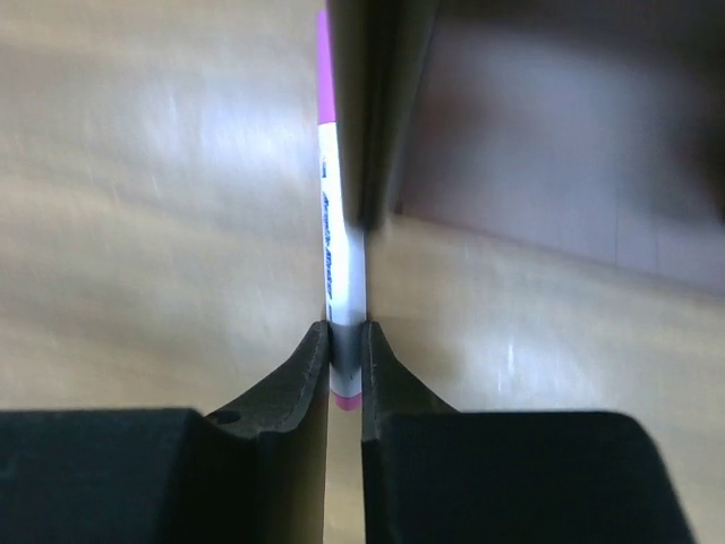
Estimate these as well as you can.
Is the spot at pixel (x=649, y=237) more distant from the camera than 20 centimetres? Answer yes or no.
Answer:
No
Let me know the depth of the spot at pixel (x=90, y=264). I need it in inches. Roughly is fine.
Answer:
Looks like 6 inches.
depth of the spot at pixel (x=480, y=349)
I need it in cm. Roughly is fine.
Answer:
15 centimetres.
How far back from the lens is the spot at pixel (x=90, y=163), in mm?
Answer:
Approximately 146 millimetres.
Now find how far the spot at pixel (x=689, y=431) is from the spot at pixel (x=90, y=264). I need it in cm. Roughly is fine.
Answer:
It comes to 22 centimetres.
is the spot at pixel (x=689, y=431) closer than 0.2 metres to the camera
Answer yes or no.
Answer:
Yes
